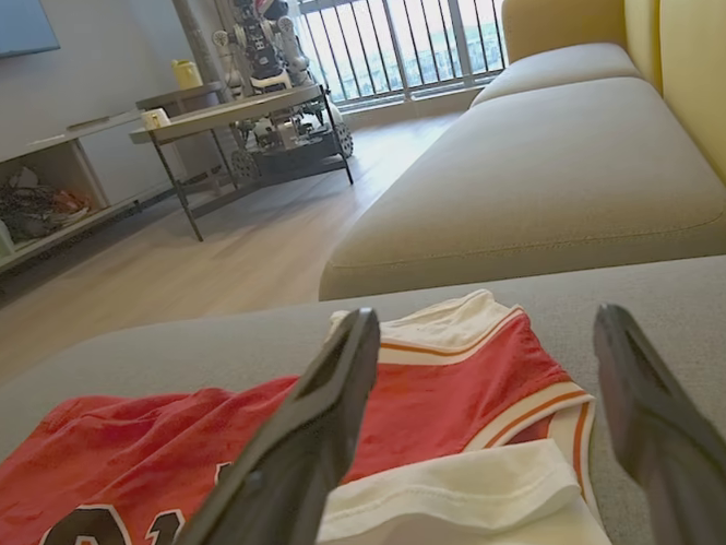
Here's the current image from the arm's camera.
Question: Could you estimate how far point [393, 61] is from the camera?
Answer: about 3.639 m

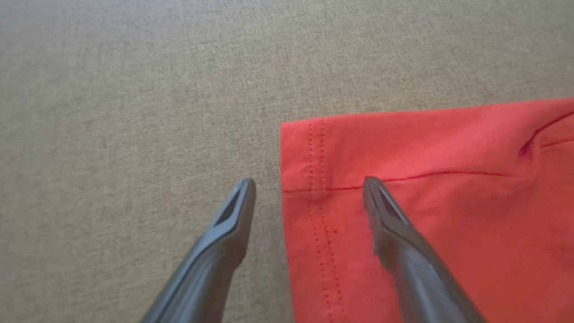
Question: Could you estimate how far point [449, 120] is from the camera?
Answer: about 0.108 m

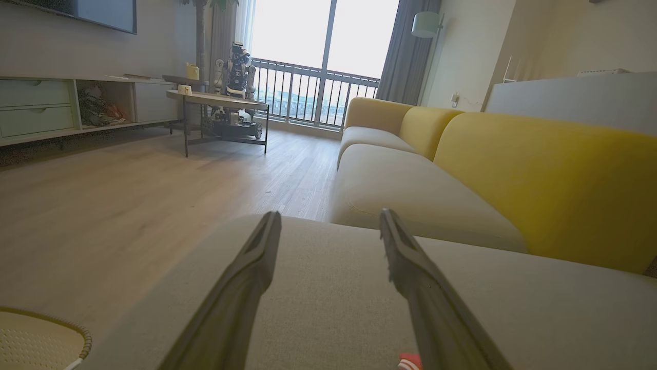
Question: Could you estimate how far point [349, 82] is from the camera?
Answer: about 3.490 m

